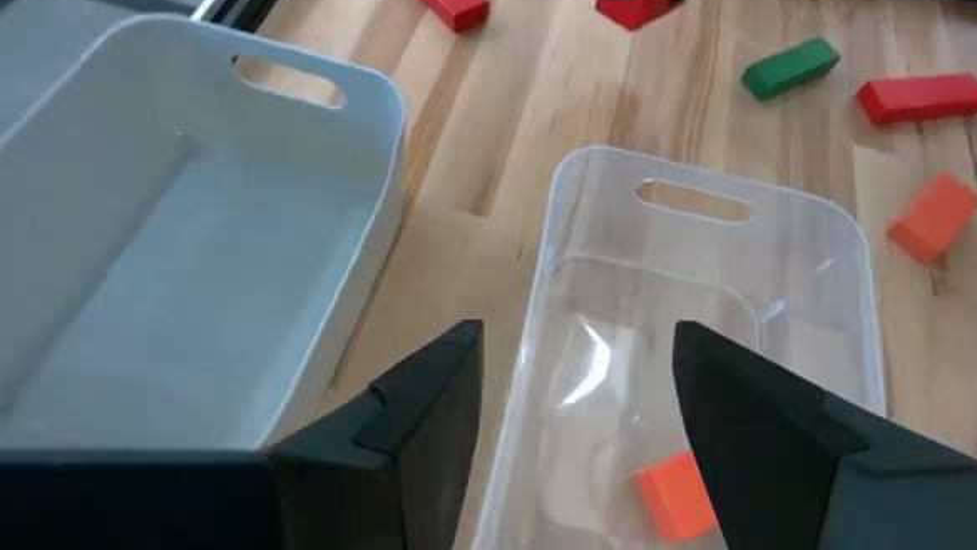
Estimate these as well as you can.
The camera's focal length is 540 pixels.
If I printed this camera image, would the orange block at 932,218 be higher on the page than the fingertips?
Yes.

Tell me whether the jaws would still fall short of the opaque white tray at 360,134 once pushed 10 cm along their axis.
Yes.

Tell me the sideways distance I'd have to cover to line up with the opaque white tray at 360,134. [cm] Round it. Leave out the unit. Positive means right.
-10

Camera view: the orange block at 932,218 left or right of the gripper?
right

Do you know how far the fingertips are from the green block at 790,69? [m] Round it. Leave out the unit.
0.35

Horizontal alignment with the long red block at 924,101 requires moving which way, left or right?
right

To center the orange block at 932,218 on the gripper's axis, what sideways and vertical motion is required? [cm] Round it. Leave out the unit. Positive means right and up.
[23, -4]

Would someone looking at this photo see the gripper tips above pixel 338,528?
Yes.

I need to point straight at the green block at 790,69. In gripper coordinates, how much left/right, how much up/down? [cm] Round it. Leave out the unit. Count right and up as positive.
[16, 5]

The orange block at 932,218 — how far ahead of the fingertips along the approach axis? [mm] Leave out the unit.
221

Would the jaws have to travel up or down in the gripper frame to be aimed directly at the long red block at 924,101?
up

